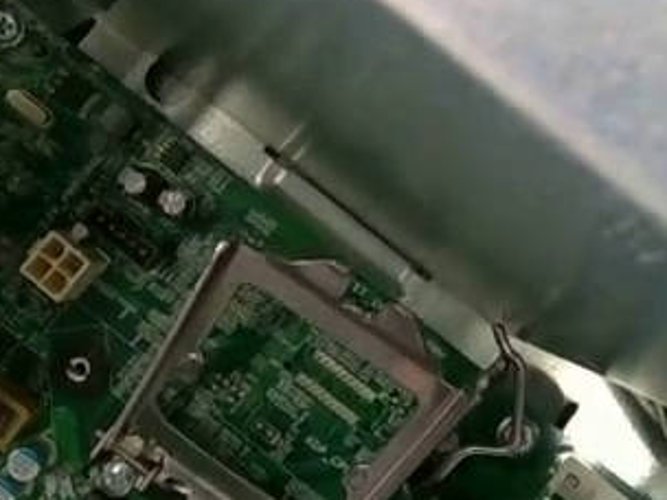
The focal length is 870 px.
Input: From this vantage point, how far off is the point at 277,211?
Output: 179 mm
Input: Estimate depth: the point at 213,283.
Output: 176 mm
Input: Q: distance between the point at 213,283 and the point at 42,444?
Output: 46 mm
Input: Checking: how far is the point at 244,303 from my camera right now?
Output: 176 mm
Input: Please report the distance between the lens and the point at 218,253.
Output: 175 mm
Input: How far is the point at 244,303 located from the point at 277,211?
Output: 20 mm
